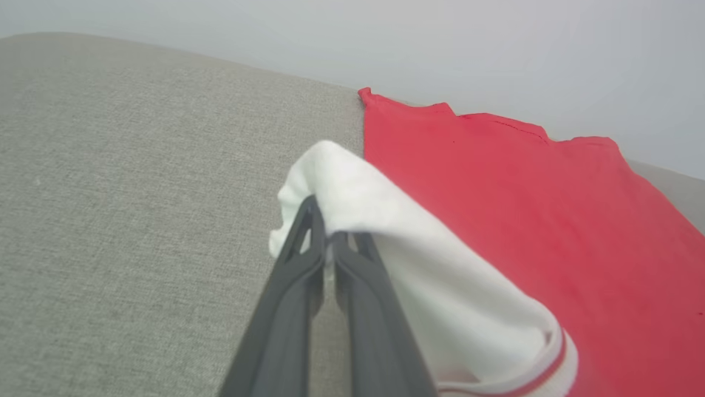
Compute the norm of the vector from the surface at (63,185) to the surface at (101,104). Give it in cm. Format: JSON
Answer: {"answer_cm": 10.1}
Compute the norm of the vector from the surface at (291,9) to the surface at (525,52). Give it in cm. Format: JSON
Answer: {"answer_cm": 36.9}
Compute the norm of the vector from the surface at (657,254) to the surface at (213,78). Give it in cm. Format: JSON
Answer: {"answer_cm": 44.3}
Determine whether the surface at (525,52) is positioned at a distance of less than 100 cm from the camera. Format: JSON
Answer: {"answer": true}
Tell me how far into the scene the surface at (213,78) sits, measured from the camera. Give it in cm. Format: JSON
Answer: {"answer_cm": 36.3}
